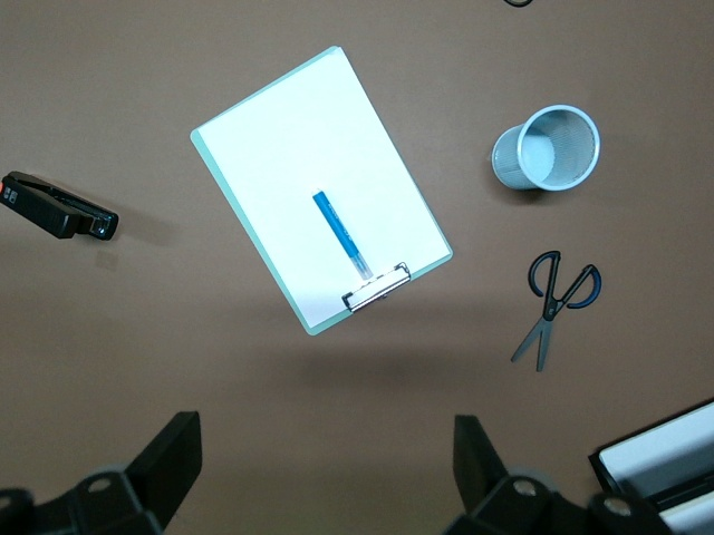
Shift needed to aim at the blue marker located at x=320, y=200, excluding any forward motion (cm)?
left 3.5 cm and up 10.3 cm
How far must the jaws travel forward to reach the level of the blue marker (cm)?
40.6 cm
